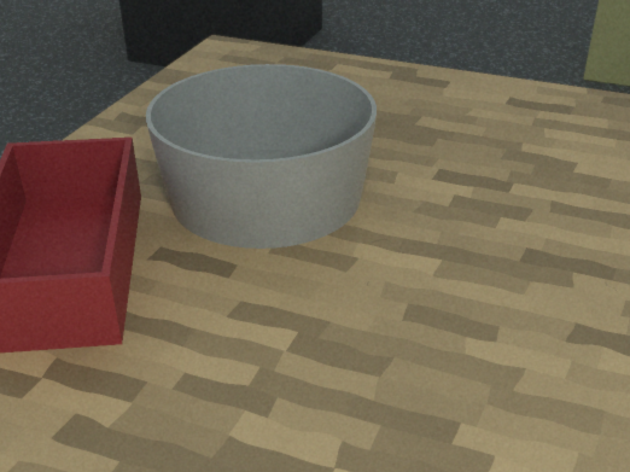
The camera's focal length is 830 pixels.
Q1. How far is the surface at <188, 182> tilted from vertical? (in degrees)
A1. 8

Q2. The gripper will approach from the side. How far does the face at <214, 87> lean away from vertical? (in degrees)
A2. 6

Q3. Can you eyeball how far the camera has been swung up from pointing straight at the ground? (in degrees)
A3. 57

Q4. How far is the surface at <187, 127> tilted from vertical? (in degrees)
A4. 8

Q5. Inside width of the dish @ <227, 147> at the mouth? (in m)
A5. 0.12

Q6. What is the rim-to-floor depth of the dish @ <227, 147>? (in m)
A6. 0.05

